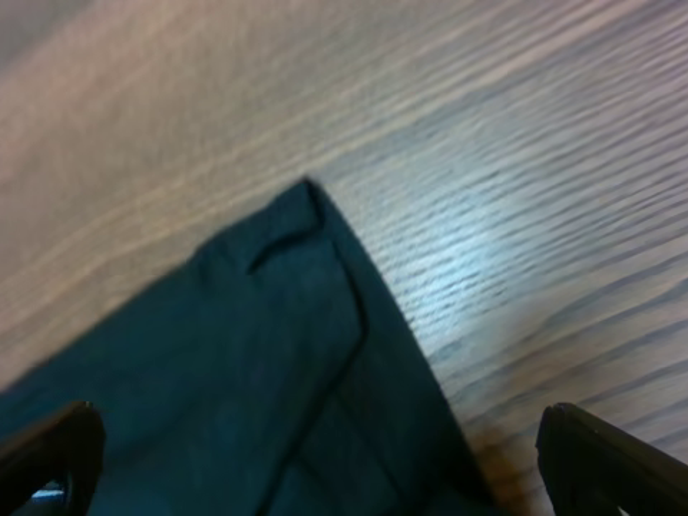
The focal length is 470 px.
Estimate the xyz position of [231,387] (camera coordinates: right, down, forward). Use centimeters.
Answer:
(-5.0, 5.7, 20.4)

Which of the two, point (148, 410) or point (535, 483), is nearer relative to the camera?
point (535, 483)

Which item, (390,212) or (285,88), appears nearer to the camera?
(390,212)

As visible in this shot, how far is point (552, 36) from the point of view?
0.602 feet

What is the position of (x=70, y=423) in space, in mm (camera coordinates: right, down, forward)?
(-49, 30, 81)

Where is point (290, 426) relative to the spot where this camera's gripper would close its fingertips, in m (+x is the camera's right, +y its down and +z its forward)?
(-0.018, 0.036, 0.100)

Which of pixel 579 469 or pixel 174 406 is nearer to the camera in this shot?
pixel 579 469

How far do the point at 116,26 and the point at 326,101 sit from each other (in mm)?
140

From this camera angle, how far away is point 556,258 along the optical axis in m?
0.175

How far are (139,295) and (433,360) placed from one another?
140 millimetres

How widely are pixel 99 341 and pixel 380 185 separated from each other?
15.7 centimetres

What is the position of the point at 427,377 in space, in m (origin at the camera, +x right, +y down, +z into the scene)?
(0.033, 0.047, 0.184)

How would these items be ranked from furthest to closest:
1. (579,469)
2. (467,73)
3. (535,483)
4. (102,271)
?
(102,271) → (467,73) → (535,483) → (579,469)

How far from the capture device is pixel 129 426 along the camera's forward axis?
8.54 inches

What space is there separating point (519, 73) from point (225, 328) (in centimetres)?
16.2

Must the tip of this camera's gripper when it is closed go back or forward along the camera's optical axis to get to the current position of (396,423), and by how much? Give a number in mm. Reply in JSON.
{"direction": "forward", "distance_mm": 90}

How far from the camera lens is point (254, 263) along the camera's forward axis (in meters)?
0.201

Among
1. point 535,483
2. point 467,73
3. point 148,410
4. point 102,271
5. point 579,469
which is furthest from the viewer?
point 102,271

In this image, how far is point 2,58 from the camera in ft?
0.913

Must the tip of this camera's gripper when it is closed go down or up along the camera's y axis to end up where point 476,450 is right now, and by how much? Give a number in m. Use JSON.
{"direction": "down", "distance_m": 0.037}

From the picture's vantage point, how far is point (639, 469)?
6.8cm

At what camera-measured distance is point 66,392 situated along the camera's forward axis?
0.751 feet

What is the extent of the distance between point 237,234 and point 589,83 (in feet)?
0.497

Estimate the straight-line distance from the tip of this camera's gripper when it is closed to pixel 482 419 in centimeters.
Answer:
10.3

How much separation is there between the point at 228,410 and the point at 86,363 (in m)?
0.083

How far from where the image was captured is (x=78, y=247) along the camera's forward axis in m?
0.244

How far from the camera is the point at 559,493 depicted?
0.090 metres
